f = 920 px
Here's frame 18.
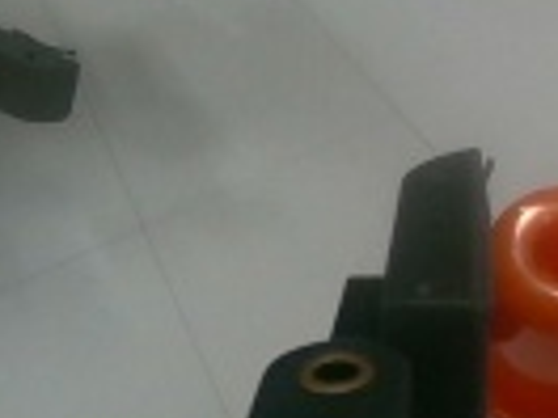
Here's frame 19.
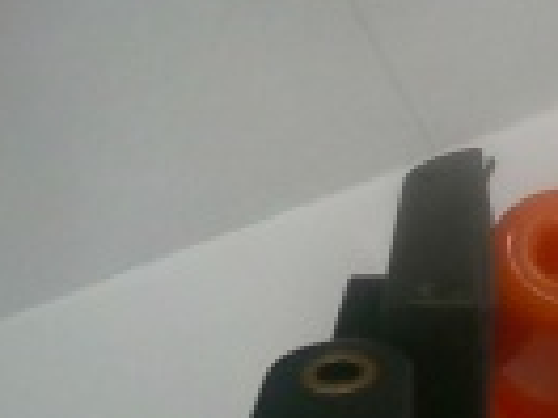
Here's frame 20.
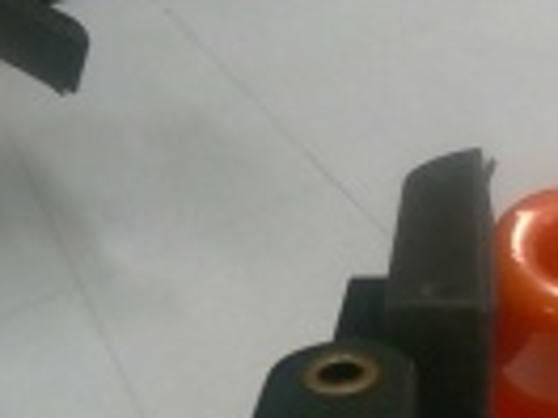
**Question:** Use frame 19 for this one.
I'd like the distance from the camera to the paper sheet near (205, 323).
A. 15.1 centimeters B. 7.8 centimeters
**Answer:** A

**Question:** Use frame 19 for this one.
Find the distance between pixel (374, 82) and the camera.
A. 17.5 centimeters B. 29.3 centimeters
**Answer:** A

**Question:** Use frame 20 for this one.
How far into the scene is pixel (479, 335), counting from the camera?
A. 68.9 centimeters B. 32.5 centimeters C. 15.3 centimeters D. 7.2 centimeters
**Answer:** D

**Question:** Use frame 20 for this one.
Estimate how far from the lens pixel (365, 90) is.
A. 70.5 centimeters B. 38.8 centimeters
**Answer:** B

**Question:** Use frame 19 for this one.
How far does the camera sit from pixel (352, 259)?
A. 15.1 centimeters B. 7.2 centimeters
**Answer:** A

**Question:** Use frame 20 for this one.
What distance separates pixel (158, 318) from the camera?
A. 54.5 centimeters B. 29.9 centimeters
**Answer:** B

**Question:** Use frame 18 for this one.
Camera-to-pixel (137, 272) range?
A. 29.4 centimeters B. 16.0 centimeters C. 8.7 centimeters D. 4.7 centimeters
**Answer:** A

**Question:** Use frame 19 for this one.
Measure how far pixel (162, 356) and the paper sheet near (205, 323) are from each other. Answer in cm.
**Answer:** 0.8 centimeters

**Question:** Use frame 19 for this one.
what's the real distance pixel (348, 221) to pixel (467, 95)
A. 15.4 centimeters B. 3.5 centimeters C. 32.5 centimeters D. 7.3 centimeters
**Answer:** B

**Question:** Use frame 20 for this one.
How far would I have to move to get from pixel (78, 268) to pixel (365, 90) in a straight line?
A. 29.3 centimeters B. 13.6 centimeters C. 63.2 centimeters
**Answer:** B

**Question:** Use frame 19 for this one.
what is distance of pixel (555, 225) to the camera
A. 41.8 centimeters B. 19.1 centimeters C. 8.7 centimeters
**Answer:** C

